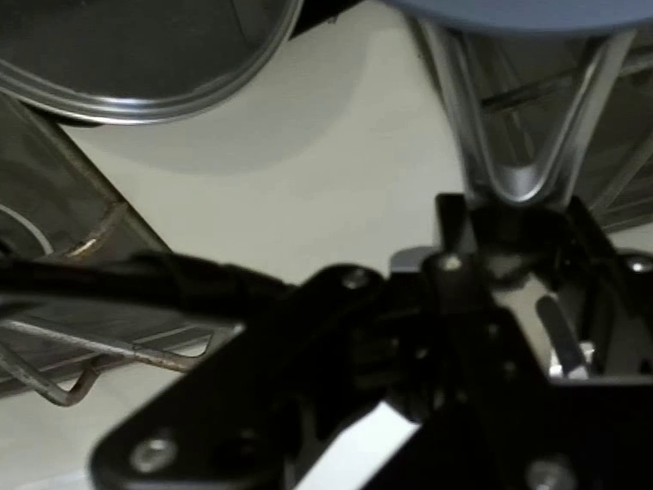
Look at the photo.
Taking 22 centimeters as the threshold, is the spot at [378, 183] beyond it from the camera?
Yes.
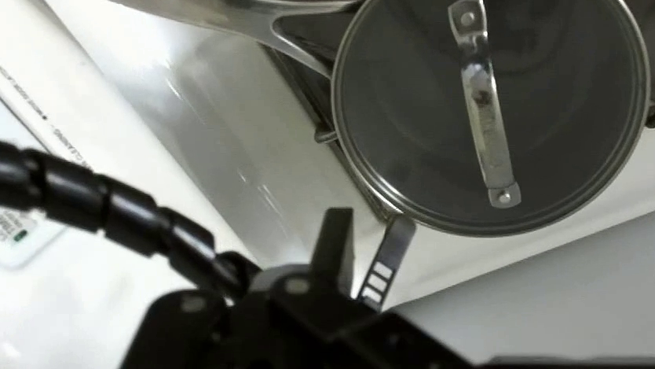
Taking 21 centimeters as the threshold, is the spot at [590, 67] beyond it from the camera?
Yes.
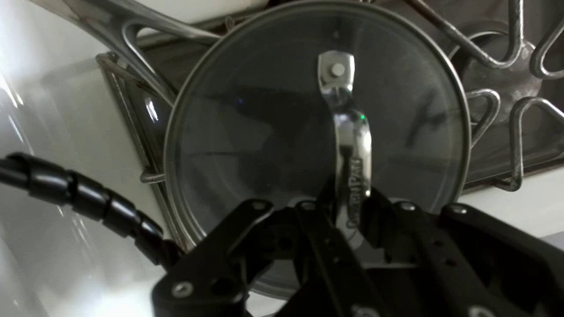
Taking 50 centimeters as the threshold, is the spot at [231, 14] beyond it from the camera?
No.
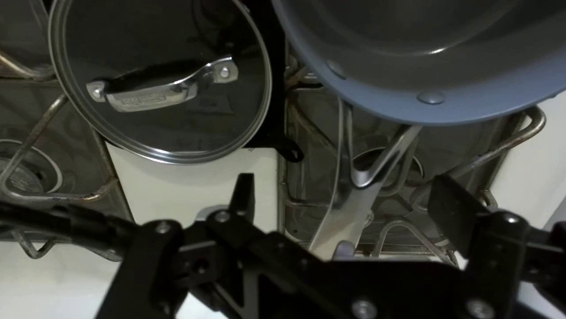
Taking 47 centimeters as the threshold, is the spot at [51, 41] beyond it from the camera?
No.
